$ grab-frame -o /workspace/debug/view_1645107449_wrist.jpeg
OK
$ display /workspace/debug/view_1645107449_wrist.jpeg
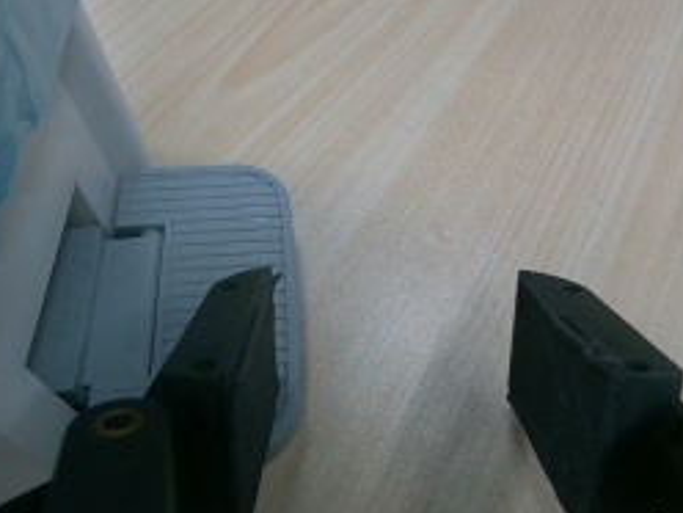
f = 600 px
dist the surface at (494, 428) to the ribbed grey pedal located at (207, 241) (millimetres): 71
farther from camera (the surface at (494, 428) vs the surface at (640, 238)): surface at (640, 238)
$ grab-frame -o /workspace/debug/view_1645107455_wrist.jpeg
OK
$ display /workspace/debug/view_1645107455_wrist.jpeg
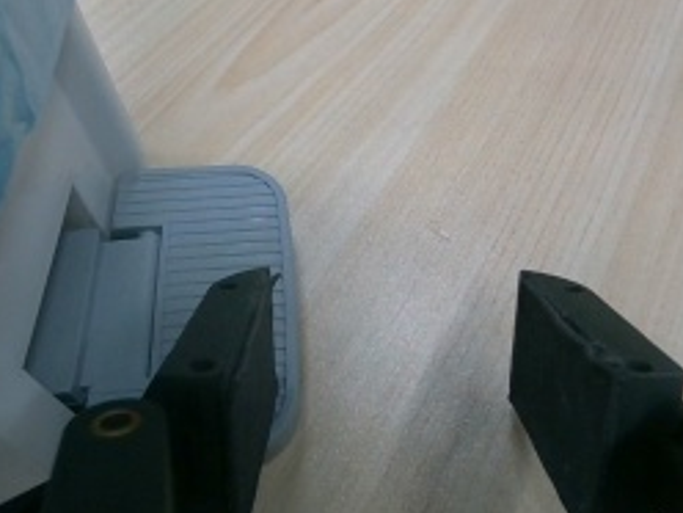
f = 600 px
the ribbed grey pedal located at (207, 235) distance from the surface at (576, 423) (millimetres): 86
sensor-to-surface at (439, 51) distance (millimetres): 187
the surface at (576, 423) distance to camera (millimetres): 75
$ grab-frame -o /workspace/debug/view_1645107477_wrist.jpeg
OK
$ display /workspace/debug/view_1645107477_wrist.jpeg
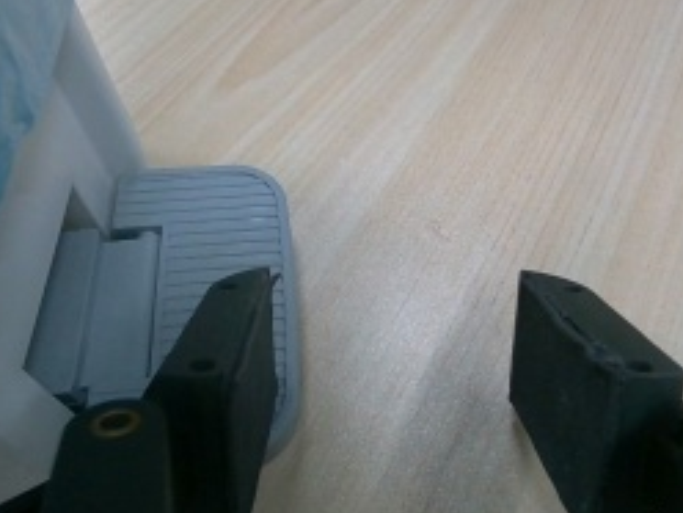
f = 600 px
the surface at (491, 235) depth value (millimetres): 141
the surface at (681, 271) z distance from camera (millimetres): 129
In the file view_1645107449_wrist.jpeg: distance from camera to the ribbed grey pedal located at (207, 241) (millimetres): 130
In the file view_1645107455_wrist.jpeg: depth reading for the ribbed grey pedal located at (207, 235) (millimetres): 131
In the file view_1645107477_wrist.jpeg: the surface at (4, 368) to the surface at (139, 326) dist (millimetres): 31
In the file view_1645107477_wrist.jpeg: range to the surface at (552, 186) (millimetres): 148
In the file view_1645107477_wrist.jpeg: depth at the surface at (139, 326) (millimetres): 119
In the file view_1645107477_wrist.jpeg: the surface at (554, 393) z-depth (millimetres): 81
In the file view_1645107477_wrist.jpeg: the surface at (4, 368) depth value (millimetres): 90
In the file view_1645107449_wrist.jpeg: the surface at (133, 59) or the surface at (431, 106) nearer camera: surface at (431, 106)
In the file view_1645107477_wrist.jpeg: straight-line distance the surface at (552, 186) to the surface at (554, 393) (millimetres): 80
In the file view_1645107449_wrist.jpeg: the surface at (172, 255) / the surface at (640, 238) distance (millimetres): 105
